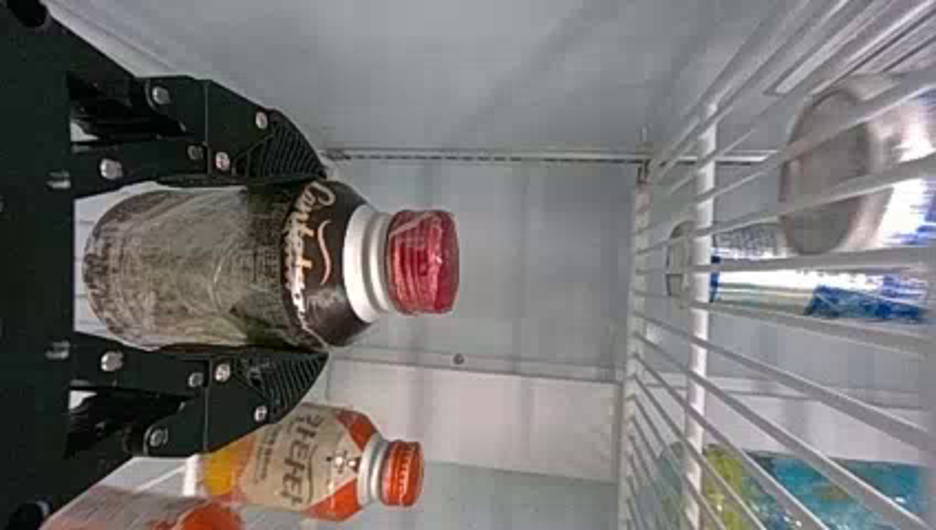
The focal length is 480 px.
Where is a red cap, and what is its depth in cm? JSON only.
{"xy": [405, 464], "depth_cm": 28.6}
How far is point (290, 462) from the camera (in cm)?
27.8
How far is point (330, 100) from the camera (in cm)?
30.6
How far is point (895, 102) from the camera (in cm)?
9.7
